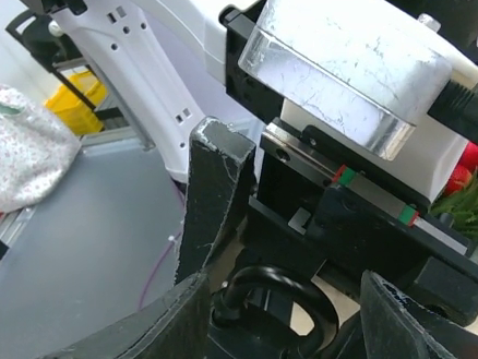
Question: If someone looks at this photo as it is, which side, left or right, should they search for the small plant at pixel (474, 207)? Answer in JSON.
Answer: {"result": "right"}

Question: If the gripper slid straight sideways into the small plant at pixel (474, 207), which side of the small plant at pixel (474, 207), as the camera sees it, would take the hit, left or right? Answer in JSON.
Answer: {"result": "left"}

